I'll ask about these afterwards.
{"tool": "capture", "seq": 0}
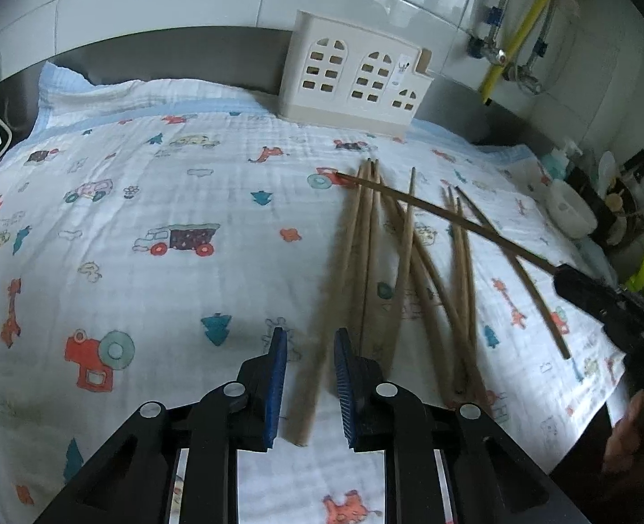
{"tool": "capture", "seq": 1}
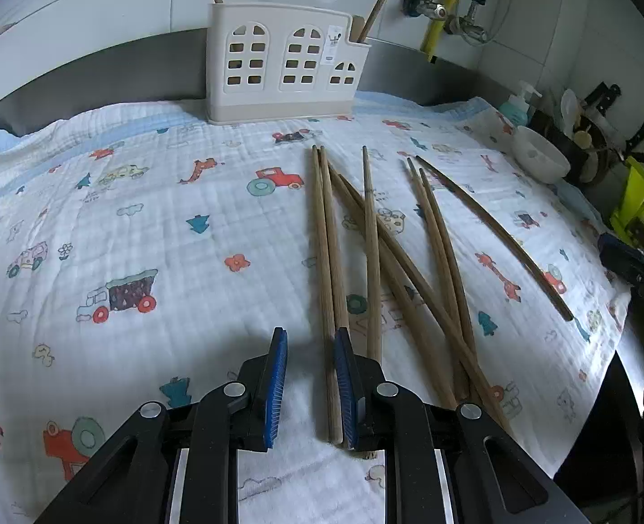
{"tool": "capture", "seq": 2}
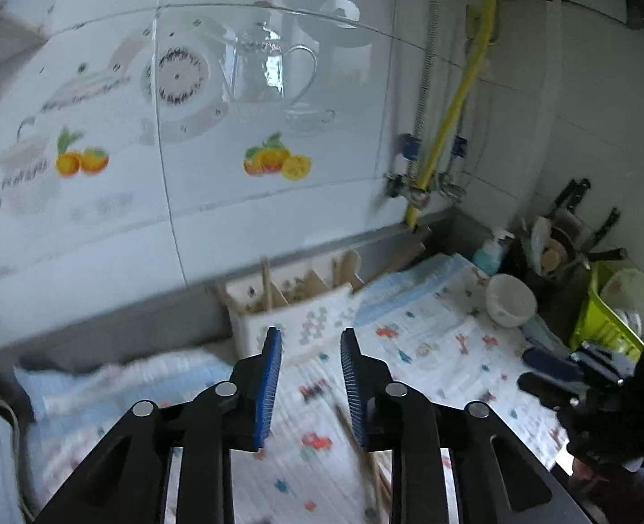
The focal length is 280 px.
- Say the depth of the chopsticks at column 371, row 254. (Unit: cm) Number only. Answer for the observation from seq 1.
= 16.8
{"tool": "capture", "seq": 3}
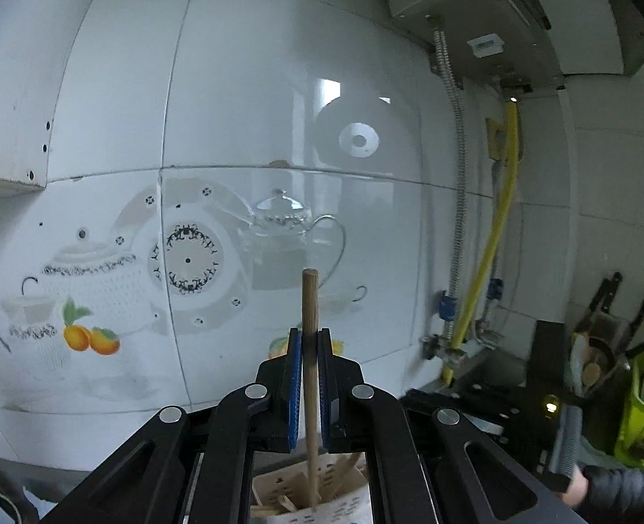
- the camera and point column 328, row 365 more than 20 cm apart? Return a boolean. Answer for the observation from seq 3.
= false
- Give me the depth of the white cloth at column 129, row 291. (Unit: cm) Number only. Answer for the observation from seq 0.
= 12.9
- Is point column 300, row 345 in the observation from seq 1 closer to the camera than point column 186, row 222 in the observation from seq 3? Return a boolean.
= true
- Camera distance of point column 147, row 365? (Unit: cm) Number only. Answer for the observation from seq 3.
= 22.8
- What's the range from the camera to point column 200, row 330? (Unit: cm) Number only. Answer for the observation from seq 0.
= 12.9
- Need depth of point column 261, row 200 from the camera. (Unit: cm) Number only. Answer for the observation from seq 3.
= 26.4
